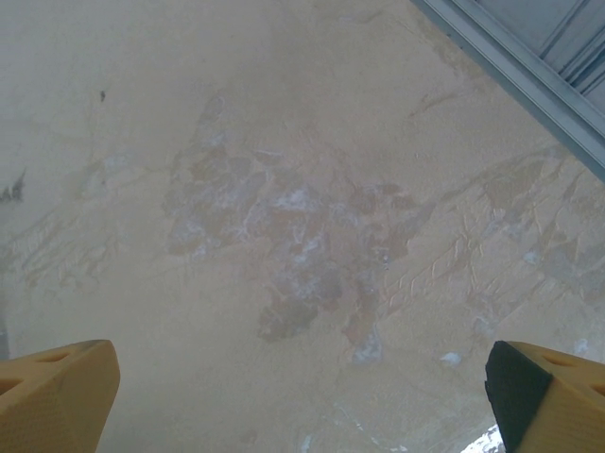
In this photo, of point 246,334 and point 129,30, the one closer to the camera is point 246,334.
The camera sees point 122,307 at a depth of 24.2 cm.
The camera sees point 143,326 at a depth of 23.8 cm.
